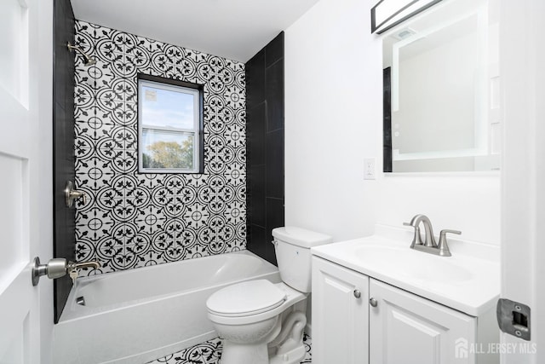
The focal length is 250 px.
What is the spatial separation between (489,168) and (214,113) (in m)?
2.25

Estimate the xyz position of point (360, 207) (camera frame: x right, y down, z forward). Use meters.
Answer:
(0.53, 0.15, 1.52)

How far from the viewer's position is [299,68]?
2031 millimetres

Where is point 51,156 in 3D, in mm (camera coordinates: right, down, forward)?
(-1163, -134, 1323)

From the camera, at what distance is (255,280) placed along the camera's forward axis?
5.90 feet

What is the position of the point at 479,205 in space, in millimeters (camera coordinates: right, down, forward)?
(851, 95, 1036)

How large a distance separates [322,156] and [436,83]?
2.64ft

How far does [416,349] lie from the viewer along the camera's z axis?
0.77 meters

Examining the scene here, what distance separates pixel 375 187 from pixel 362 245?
37cm

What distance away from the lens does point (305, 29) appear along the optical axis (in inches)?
77.1

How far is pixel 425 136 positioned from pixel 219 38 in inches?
76.8

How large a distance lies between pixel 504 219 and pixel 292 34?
214cm

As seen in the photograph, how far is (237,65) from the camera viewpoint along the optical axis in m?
2.74

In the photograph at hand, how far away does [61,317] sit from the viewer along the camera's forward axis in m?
1.47

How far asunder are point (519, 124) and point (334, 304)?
924mm

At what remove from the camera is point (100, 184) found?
209 centimetres

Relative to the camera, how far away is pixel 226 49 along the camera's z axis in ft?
8.17

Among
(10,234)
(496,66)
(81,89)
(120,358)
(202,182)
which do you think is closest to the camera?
(10,234)

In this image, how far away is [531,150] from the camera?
371 mm

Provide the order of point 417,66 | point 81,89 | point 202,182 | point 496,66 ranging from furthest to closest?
point 202,182 > point 81,89 > point 417,66 > point 496,66

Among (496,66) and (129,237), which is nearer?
(496,66)

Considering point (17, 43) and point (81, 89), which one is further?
point (81, 89)

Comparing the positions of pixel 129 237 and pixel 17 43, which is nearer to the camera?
pixel 17 43
